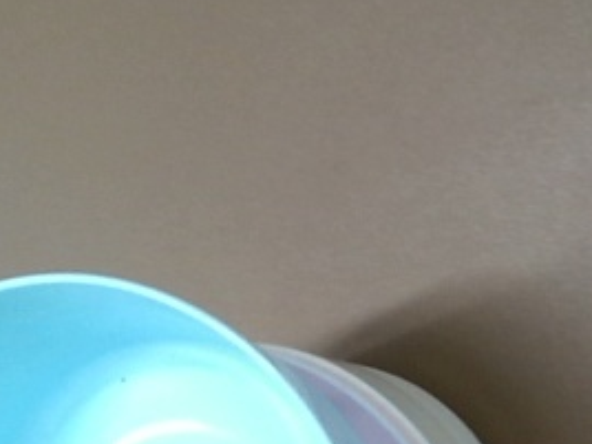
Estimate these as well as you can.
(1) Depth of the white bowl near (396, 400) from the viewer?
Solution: Roughly 18.5 cm.
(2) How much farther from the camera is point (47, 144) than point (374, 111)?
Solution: Roughly 7.2 cm.
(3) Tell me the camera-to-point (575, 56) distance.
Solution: Roughly 20.3 cm.
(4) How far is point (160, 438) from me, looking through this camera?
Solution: Roughly 19.0 cm.
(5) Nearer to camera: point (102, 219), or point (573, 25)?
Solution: Point (573, 25).
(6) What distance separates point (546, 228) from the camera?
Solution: Roughly 20.5 cm.
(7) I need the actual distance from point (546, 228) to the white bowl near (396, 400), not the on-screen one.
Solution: Roughly 5.8 cm.
